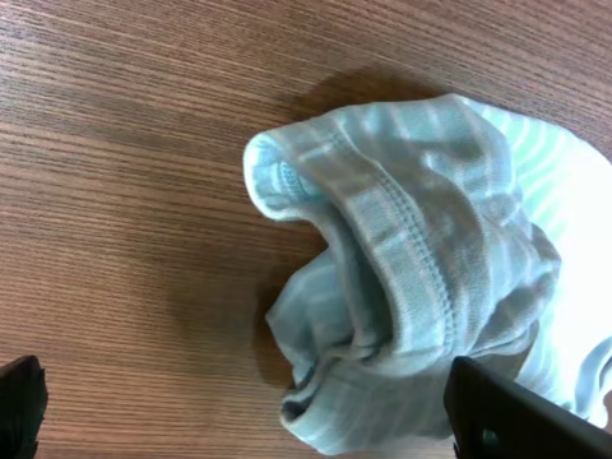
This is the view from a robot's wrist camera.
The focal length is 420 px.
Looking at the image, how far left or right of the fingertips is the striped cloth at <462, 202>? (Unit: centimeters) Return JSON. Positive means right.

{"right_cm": 6.4}

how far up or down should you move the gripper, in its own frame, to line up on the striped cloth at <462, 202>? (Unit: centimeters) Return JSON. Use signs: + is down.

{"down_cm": -2.6}

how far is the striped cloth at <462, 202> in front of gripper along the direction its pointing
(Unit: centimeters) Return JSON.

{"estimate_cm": 4.3}

